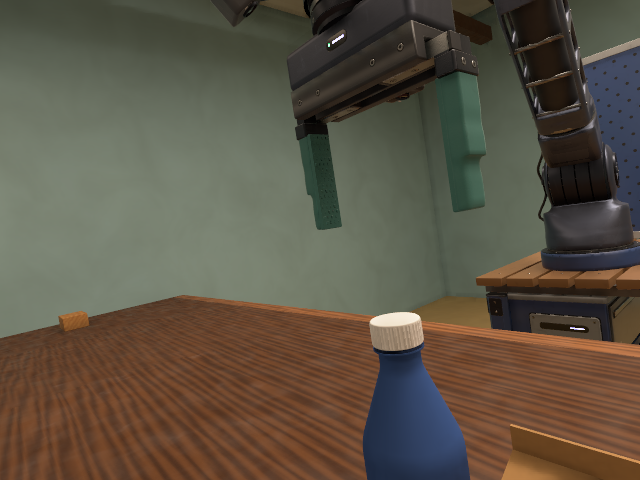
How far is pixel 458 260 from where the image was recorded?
4274 mm

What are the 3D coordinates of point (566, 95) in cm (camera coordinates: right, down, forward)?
(47.7, -27.9, 75.6)

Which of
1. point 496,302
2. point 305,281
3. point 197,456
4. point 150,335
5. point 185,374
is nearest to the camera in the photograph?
point 197,456

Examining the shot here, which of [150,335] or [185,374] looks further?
[150,335]

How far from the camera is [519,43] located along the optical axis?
0.720 m

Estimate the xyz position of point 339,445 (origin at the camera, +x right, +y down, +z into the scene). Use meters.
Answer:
(0.022, 0.232, 0.440)

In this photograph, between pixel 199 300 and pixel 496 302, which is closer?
pixel 496 302

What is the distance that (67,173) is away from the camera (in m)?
2.158

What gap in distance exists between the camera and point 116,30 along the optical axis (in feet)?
7.777

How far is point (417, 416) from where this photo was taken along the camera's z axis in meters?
0.240

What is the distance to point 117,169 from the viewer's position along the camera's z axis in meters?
2.323

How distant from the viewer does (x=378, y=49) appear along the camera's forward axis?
0.226m

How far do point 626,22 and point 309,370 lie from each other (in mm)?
3741

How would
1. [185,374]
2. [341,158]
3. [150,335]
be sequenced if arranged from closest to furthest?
[185,374] < [150,335] < [341,158]

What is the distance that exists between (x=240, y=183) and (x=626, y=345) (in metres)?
2.552

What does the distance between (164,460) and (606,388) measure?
1.770ft

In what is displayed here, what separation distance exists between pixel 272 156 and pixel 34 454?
2.686 metres

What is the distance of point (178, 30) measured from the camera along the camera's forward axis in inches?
103.22

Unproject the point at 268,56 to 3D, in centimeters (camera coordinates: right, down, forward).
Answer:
(-40.6, -144.8, 308.3)

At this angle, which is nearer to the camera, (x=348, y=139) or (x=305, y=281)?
(x=305, y=281)

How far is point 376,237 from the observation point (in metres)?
3.758

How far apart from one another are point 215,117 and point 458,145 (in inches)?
109.86

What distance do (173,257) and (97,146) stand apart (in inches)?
30.67
